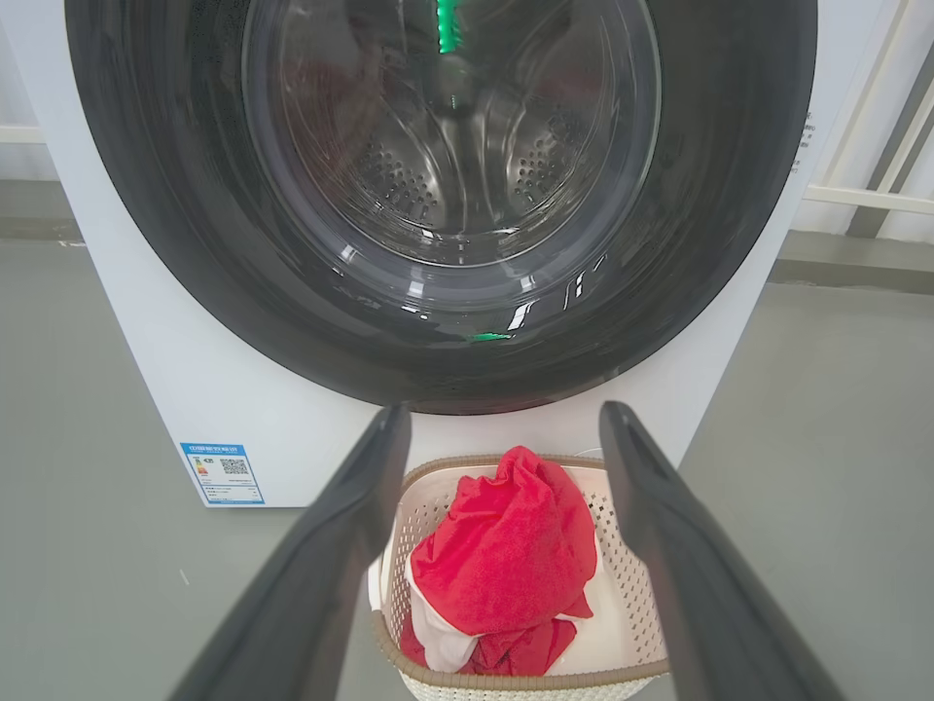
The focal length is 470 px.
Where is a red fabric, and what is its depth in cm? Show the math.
Pixel: (501, 563)
Edge pixels: (440, 614), (592, 520)
Apparent size = √((592 − 440)² + (614 − 520)²) = 179 px
Actual size ≈ 18.5 cm
Distance from the camera = focal length × actual size / apparent size = 470 × 18.5 / 179 = 48.6 cm
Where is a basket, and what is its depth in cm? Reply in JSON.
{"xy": [428, 490], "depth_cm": 53.7}
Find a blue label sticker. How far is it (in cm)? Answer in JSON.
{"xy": [220, 465], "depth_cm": 56.1}
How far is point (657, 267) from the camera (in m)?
0.429
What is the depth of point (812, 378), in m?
1.111
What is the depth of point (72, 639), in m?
0.474
